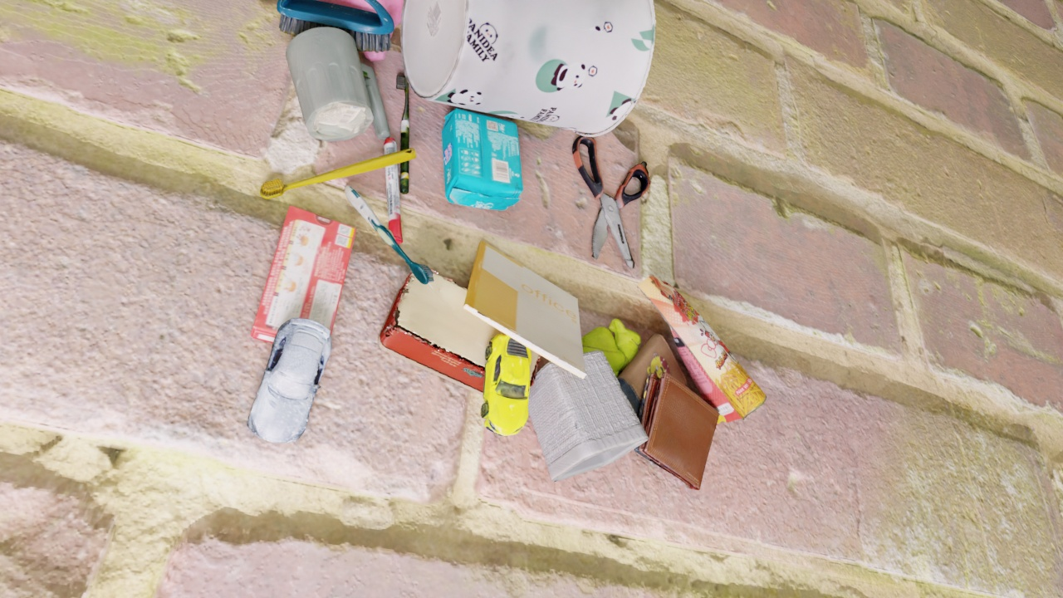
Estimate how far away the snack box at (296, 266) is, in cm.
79.7
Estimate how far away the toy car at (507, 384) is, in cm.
77.7
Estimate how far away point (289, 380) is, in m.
0.708
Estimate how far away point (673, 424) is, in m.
0.880
